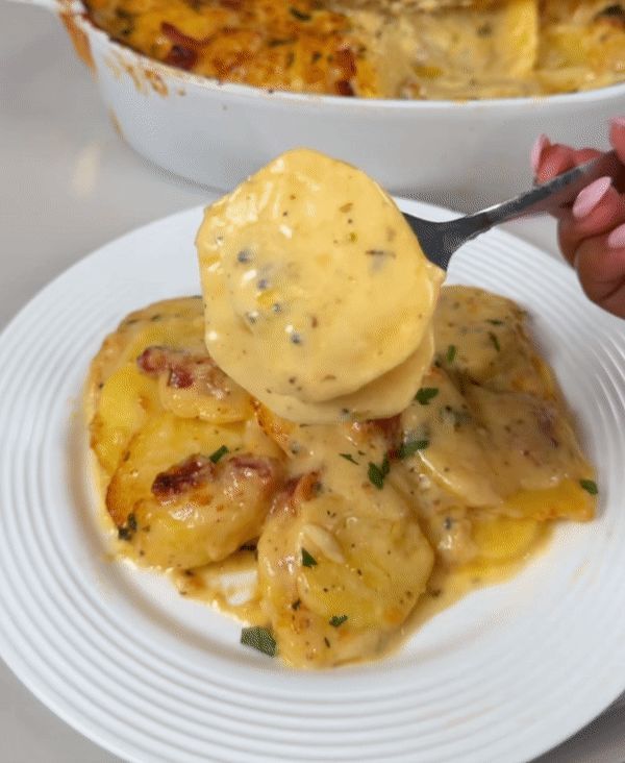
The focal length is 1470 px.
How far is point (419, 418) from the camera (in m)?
0.540
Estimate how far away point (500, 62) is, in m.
0.733
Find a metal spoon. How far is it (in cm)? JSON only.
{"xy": [510, 210], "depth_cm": 50.7}
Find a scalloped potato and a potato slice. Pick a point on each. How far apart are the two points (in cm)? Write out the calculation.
Scalloped potato: pixel (335, 483), depth ≈ 52.0 cm
Potato slice: pixel (340, 570), depth ≈ 50.4 cm
Difference across the image ≈ 2.9 cm
Depth difference = 52.0 − 50.4 = 1.6 cm
Straight-line distance = √(difference across the image² + depth difference²) = √(2.9² + 1.6²) = 3.3 cm
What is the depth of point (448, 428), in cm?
53.9
